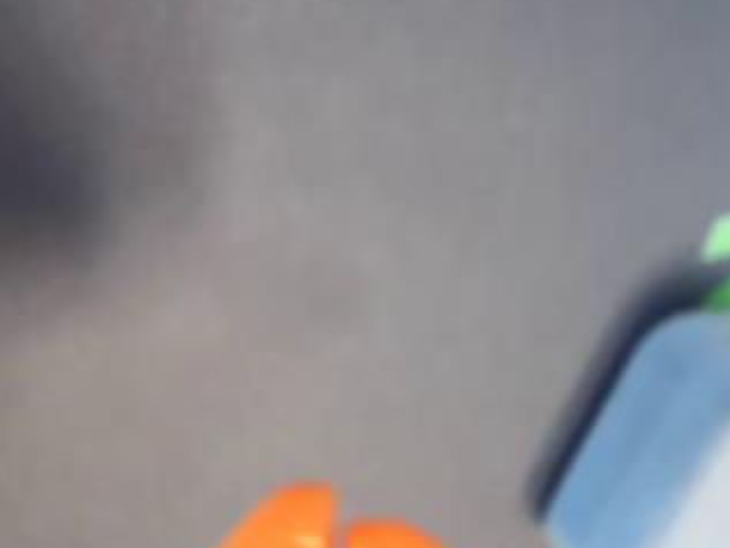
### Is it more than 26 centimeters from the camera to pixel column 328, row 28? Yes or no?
No.

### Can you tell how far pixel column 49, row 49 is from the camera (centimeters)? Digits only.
10.1

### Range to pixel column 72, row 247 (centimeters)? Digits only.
11.8

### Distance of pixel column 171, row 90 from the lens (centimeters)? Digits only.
11.4

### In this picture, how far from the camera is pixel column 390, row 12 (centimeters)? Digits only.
13.3

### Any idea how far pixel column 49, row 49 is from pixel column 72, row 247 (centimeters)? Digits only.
4.0

